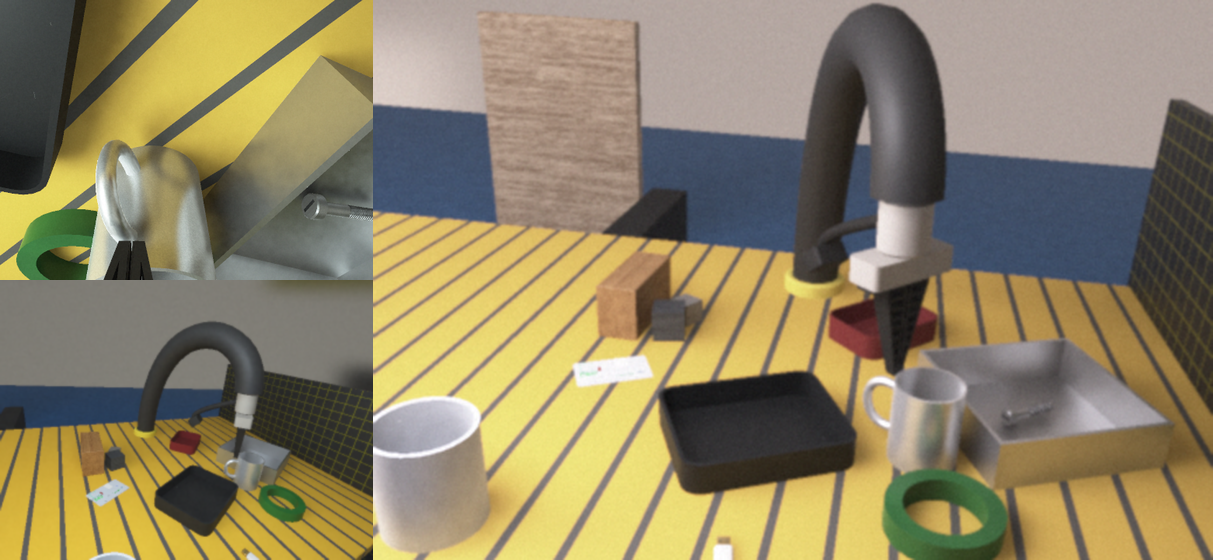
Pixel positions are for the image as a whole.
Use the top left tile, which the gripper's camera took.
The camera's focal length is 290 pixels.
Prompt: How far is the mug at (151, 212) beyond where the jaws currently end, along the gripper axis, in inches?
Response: approx. 1.0 in

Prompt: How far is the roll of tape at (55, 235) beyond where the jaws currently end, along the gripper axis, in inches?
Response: approx. 2.2 in

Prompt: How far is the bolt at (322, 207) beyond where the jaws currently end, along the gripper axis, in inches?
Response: approx. 2.5 in

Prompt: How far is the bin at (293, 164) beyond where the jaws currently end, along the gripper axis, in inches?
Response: approx. 1.6 in

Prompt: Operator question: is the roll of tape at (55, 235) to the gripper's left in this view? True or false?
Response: true

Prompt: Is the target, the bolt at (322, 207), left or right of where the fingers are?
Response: right

